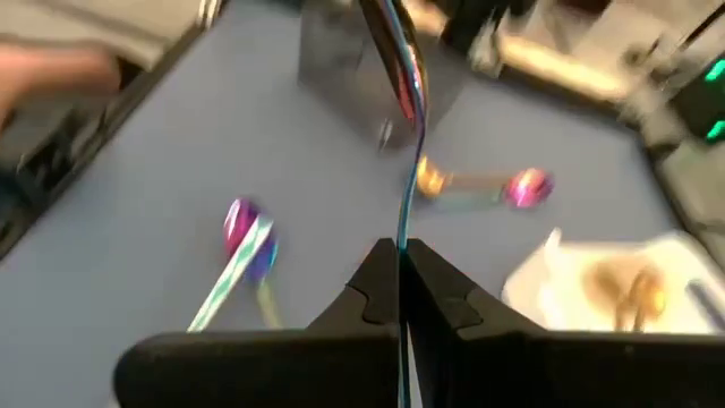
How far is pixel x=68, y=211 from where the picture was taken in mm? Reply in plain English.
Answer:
Roughly 296 mm.
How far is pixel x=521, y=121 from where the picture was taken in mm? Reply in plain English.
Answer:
Roughly 592 mm.
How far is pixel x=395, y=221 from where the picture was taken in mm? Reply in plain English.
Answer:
Roughly 390 mm.
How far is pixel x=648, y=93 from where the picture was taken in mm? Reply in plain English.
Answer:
Roughly 2953 mm.
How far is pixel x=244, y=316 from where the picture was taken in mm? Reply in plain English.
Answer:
Roughly 286 mm.
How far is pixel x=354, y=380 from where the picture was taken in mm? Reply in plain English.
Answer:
Roughly 35 mm.
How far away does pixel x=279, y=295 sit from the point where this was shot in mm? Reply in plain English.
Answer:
Maybe 305 mm.
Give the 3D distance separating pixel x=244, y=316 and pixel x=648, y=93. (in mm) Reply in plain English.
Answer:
Around 3743 mm, point to point.
